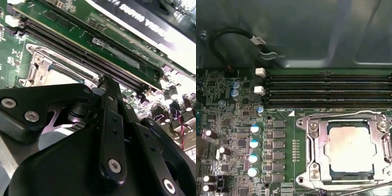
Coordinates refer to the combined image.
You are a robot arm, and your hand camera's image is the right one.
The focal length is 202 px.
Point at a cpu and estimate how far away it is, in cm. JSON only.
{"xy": [351, 149], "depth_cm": 19.4}
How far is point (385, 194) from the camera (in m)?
0.190
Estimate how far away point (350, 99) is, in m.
0.216
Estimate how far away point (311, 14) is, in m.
0.157
